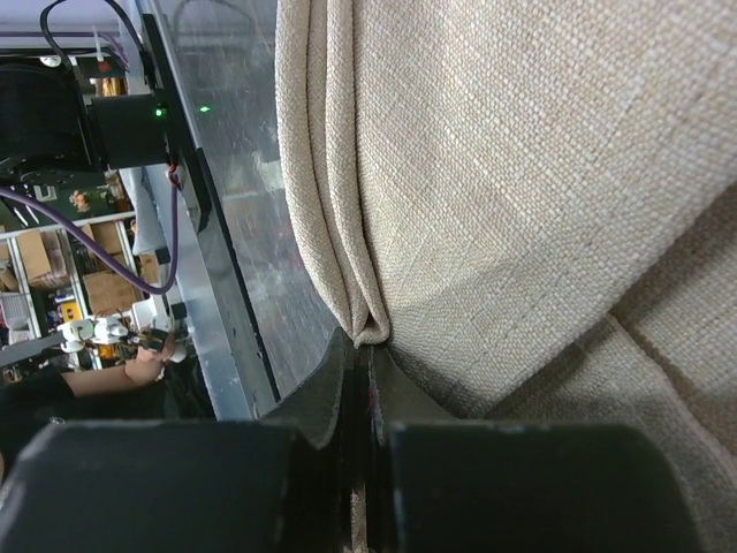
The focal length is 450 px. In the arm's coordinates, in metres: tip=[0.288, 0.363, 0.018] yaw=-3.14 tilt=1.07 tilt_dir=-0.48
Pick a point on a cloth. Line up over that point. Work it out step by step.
Cloth: at (495, 161)
Going straight down, the gripper lands at: (360, 340)
Offset right in the image ≈ 0.048 m
Offset up in the image ≈ 0.066 m
Image right, in the arm's axes = (cos(yaw), sin(yaw)) = (cos(-3.14), sin(-3.14)) = (-1.000, -0.002)
Image up, in the arm's axes = (-sin(yaw), cos(yaw)) = (0.002, -1.000)
Move = offset right × image right + offset up × image up = 0.048 × (-1.000, -0.002) + 0.066 × (0.002, -1.000) = (-0.048, -0.066) m
Target = tip + move = (0.288, 0.363) + (-0.048, -0.066) = (0.240, 0.297) m
Length of the move = √((-0.048)² + (-0.066)²) = 0.082 m
Lined up already (within 0.02 m)? 0.082 ≥ 0.02, so no
